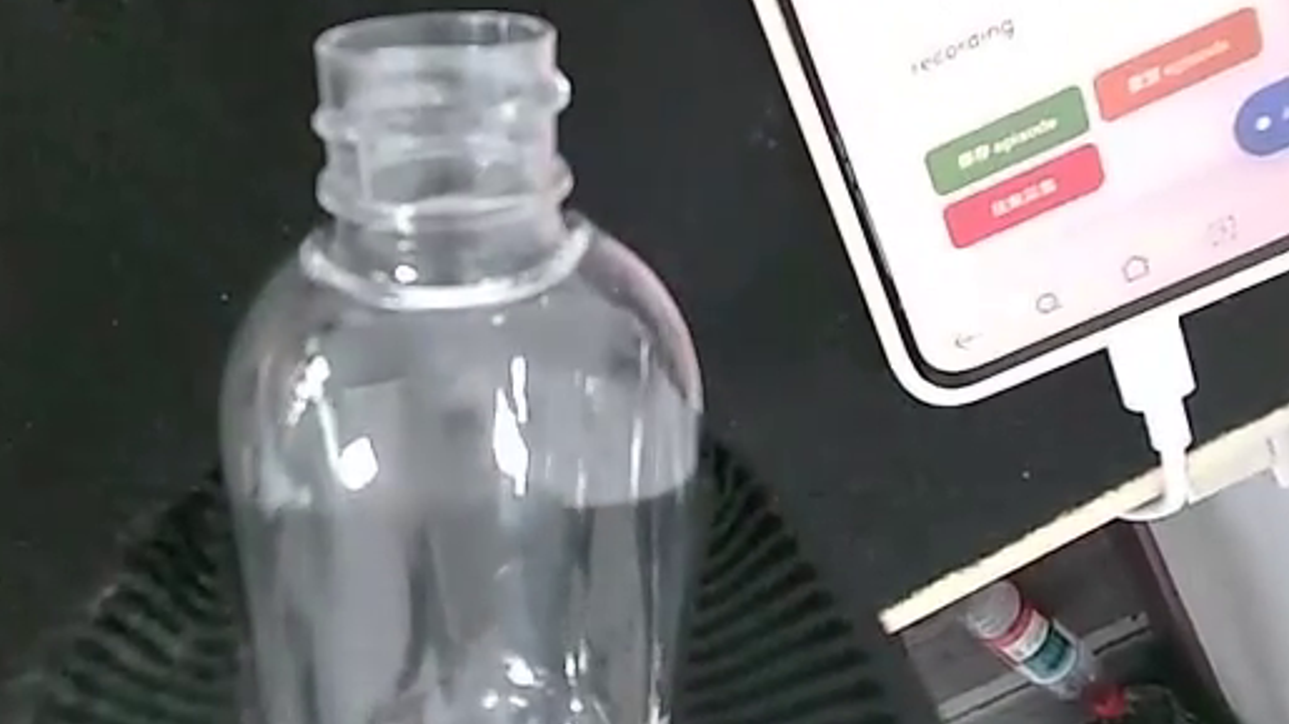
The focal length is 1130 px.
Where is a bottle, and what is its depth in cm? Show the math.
Pixel: (1024, 640)
Edges: (1027, 680), (1067, 629)
Apparent size = sqrt((1067 - 1027)^2 + (680 - 629)^2) = 65 px
Real size ≈ 7.9 cm
Distance = focal length * real size / apparent size = 1130 * 7.9 / 65 = 137.3 cm
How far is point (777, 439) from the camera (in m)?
0.191
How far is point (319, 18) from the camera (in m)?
0.162
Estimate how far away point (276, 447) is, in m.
0.106
